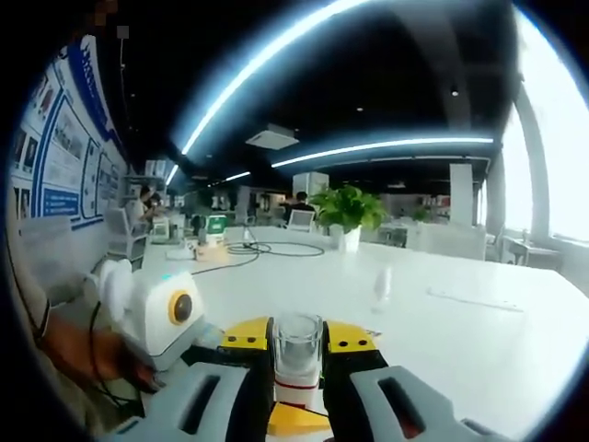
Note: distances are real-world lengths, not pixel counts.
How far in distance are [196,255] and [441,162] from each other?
518.0 cm

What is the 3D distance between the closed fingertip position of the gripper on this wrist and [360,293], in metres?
0.348

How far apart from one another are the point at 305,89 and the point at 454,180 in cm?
378.0

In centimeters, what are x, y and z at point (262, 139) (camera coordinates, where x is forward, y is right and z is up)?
(370.8, -82.0, 182.5)

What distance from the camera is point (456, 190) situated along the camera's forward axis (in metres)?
3.395

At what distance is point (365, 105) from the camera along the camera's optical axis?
247.0cm

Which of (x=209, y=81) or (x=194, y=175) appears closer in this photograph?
(x=209, y=81)

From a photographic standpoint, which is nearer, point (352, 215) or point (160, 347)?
point (160, 347)

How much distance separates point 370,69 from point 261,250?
2.420m

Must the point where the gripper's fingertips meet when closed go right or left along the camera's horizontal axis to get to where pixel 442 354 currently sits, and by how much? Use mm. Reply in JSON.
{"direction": "right", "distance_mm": 190}

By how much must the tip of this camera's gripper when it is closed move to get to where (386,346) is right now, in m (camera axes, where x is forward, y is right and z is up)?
(0.102, 0.114, -0.121)

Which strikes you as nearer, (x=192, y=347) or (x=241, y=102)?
(x=192, y=347)

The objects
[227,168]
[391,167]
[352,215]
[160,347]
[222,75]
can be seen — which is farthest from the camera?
[227,168]

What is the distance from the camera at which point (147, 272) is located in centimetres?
41.9

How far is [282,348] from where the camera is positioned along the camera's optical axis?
0.089 meters

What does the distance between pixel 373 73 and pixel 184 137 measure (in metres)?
3.936

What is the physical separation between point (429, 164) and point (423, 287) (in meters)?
4.790

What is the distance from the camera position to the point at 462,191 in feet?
10.851

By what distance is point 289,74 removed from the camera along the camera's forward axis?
196.6 cm

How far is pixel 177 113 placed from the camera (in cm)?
258.6

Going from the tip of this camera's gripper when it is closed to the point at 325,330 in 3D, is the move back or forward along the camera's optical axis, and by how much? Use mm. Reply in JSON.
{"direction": "back", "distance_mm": 32}

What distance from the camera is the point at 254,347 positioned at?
7.2cm

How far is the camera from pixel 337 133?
3418mm

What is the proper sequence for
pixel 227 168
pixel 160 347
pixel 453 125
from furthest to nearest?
pixel 227 168
pixel 453 125
pixel 160 347

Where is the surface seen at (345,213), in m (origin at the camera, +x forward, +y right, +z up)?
(0.825, 0.186, 0.061)

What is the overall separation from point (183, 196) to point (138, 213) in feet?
8.559

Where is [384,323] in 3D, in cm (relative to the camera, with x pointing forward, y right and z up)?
(29.5, 14.6, -17.1)
